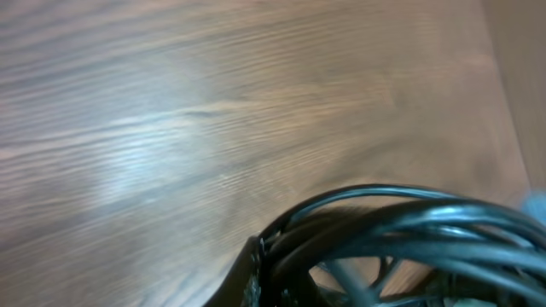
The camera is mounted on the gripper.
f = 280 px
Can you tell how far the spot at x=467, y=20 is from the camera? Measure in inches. 28.1in
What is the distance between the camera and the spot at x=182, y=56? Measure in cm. 30.2cm
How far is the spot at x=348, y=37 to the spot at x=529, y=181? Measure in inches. 30.4in
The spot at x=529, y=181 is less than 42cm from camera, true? no
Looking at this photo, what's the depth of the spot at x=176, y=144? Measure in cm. 28.8cm
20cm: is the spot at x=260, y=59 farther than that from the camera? yes
